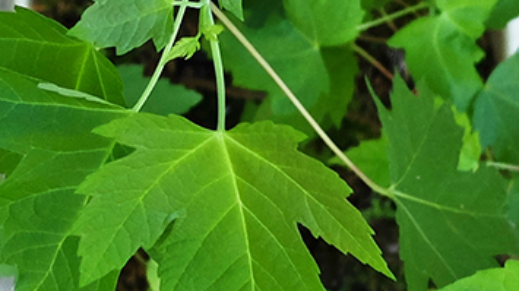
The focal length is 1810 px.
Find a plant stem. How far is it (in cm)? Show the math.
Position in the image: (297, 103)
Endpoints: (212, 5), (391, 198)
Size in the image = sqrt((391 - 212)**2 + (198 - 5)**2) = 263 px
Real size ~ 7.5 cm
Depth = focal length * real size / size in the image = 1810 * 7.5 / 263 = 51.6 cm
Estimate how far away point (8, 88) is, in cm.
49.9
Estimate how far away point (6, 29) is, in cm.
49.4
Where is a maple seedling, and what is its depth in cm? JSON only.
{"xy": [230, 141], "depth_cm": 49.3}
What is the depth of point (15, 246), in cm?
49.9
